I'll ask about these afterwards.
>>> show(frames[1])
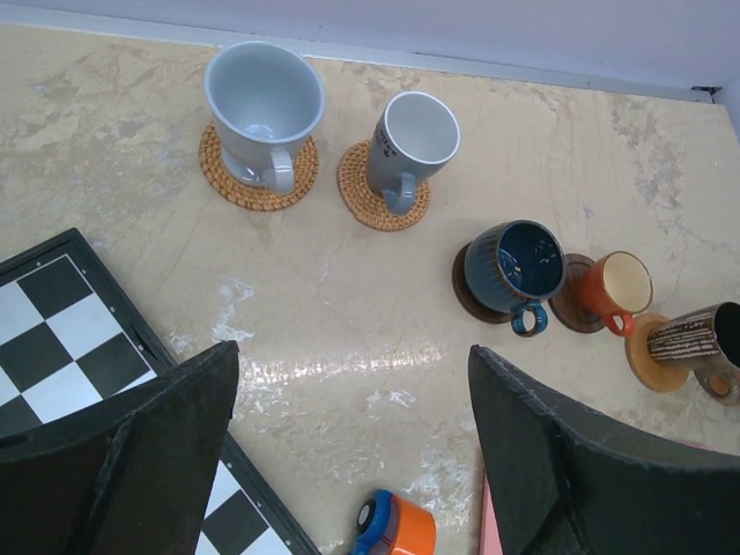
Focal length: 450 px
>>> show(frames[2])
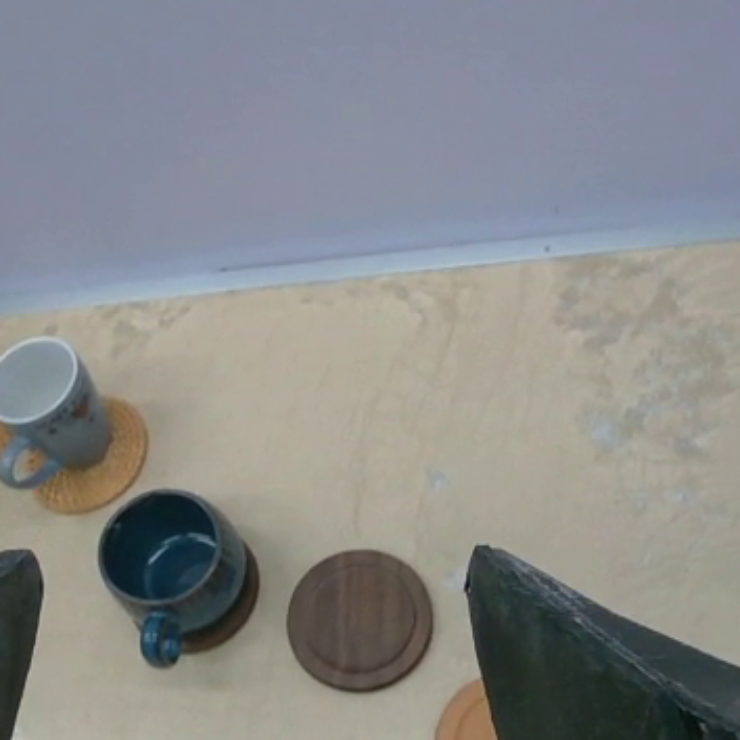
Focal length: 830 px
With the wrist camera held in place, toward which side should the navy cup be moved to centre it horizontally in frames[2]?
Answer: right
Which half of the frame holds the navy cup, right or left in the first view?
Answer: right
